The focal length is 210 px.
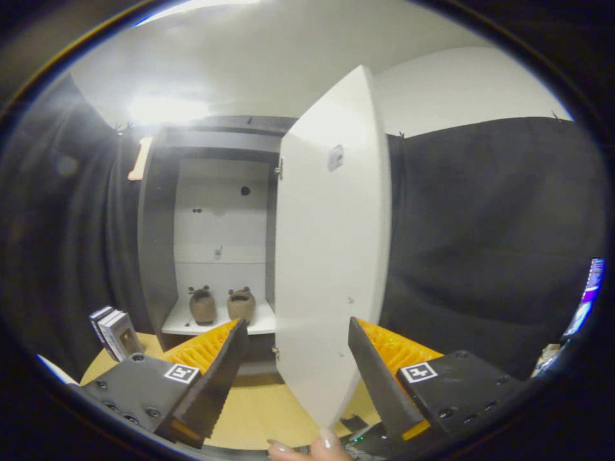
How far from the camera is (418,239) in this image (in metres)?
0.94

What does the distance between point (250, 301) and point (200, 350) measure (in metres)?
0.55

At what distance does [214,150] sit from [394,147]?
38.29 inches

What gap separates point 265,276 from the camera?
2.544 feet

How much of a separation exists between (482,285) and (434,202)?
504 mm

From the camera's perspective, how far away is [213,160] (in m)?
0.71

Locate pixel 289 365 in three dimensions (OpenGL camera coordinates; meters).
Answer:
(-0.046, -0.393, -0.426)

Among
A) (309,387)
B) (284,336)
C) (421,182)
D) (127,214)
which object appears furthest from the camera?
(421,182)

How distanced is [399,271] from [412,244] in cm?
17.9

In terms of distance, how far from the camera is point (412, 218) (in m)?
0.99

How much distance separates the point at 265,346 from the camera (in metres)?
0.57

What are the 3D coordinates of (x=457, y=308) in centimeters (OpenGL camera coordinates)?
(66.9, -39.1, -69.6)

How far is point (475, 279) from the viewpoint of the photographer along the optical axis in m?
0.65

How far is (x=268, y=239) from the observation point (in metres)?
0.76

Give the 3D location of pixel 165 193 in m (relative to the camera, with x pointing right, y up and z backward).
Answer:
(-0.448, 0.139, -0.548)

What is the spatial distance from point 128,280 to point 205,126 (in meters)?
0.80

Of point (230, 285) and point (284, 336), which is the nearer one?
point (284, 336)

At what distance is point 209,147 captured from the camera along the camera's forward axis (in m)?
0.45

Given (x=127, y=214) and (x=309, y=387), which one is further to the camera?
(x=127, y=214)

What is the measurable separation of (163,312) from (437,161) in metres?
1.33

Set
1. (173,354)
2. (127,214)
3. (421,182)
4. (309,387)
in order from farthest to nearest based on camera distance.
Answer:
(421,182) → (127,214) → (309,387) → (173,354)

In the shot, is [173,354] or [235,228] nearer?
[173,354]

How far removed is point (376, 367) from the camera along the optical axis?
0.08 meters
